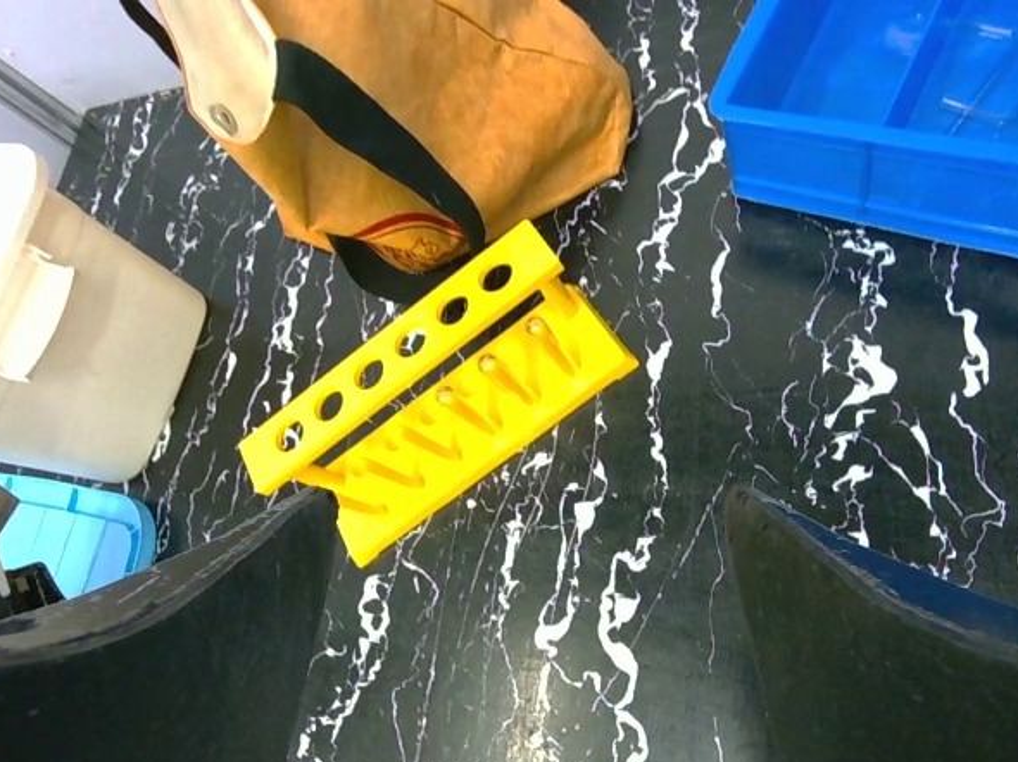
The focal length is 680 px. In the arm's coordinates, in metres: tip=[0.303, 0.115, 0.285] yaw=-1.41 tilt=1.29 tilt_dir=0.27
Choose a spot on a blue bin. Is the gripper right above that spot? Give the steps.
Blue bin: at (865, 154)
Going straight down, the gripper lands at: (716, 628)
Offset right in the image ≈ 0.116 m
Offset up in the image ≈ 0.229 m
Image right, in the arm's axes = (cos(yaw), sin(yaw)) = (cos(-1.41), sin(-1.41)) = (0.160, -0.987)
Image up, in the arm's axes = (-sin(yaw), cos(yaw)) = (0.987, 0.160)
Move = offset right * image right + offset up * image up = 0.116 * (0.160, -0.987) + 0.229 * (0.987, 0.160) = (0.245, -0.078) m
Goal = tip + move = (0.303, 0.115) + (0.245, -0.078) = (0.548, 0.037) m
Length of the move = sqrt(0.245^2 + (-0.078)^2) = 0.257 m
Lined up (within 0.02 m)? 0.257 >= 0.02, so no
